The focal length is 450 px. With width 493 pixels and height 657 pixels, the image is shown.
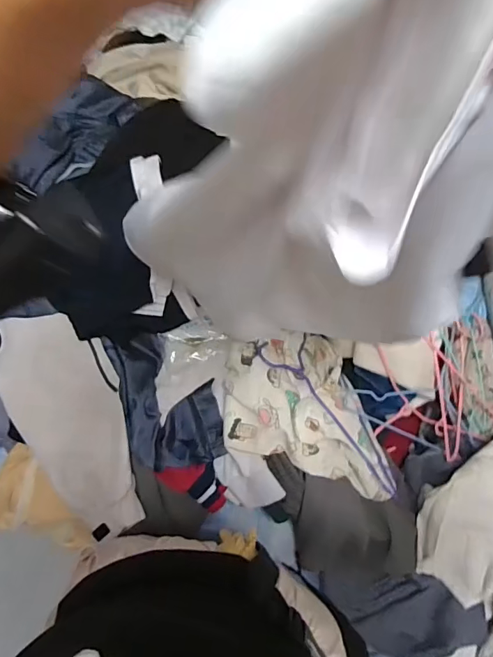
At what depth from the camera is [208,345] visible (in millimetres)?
803

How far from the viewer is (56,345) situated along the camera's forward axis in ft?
2.531

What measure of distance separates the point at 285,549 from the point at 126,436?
348 mm

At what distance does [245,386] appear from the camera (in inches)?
27.71

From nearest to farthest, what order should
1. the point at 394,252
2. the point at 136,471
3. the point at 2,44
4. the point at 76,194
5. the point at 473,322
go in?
1. the point at 2,44
2. the point at 394,252
3. the point at 136,471
4. the point at 76,194
5. the point at 473,322

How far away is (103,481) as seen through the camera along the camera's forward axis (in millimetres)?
757

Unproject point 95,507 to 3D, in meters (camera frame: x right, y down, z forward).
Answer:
(-0.269, 0.316, 0.763)

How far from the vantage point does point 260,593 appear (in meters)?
0.415

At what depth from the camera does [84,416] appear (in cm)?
77.6

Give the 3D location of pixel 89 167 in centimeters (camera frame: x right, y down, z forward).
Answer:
(-30.8, -31.3, 84.9)

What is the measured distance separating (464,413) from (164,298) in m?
0.618

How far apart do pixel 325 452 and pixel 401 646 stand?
1.289 feet

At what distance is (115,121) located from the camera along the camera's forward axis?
2.910 ft

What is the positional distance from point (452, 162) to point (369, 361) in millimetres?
641

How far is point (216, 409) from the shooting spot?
2.434 feet

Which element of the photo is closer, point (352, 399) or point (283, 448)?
point (283, 448)

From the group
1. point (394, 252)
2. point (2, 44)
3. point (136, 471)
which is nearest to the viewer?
point (2, 44)

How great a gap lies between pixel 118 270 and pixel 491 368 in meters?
0.775

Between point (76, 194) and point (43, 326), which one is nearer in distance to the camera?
point (43, 326)

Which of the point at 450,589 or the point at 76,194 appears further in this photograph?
the point at 76,194

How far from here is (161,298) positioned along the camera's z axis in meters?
0.753

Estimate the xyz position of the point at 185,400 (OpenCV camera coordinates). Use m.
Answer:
(-0.107, 0.123, 0.750)

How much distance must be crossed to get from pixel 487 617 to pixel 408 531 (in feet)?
0.539
